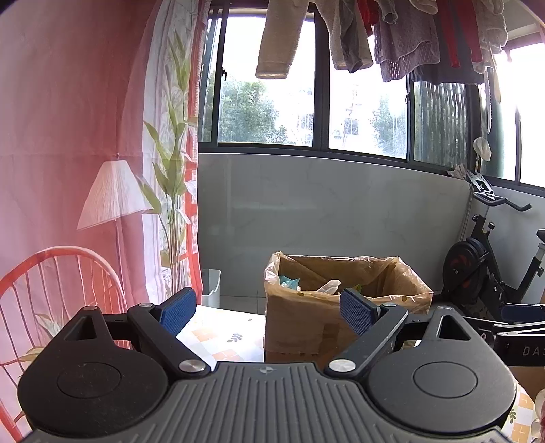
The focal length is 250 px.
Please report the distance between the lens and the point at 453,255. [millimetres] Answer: Roughly 1561 millimetres from the viewpoint.
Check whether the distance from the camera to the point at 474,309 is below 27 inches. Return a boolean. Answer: False
